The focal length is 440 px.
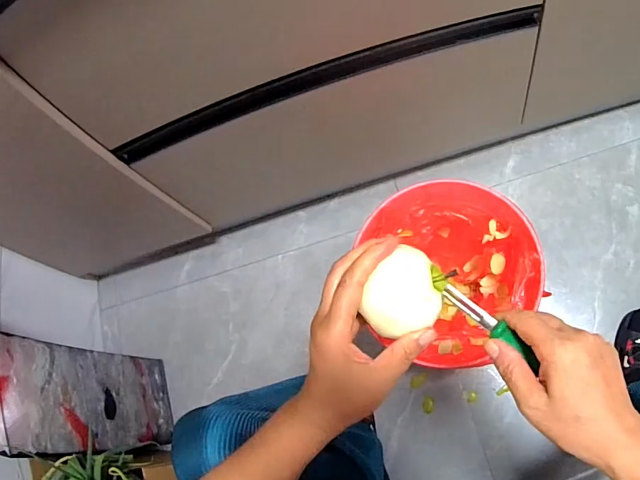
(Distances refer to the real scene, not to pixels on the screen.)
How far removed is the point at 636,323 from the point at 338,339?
71.6cm

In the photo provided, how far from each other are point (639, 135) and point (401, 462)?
93.5 cm

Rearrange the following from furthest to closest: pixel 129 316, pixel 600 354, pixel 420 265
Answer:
pixel 129 316, pixel 420 265, pixel 600 354

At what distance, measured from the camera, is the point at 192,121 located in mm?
607

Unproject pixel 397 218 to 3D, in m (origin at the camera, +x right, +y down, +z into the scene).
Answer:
(0.115, -0.031, 0.647)

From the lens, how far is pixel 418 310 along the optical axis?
1.057 feet

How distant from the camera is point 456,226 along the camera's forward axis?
0.658 metres

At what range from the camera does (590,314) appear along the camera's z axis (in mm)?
765

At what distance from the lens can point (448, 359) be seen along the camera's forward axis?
57.5 centimetres

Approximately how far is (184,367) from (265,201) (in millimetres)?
451

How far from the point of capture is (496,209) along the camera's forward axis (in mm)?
640

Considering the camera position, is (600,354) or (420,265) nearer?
(600,354)

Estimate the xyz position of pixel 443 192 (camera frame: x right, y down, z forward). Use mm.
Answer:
(189, -73, 653)

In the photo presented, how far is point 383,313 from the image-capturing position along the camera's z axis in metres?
0.327

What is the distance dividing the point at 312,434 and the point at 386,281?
0.453 ft

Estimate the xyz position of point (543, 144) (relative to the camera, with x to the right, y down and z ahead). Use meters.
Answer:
(0.503, -0.216, 0.890)

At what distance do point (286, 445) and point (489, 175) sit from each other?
0.766 metres

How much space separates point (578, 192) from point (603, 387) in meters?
0.727

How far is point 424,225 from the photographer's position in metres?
0.648

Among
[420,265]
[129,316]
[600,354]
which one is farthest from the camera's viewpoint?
[129,316]

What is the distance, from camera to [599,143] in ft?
2.793

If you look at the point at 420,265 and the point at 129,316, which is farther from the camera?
the point at 129,316
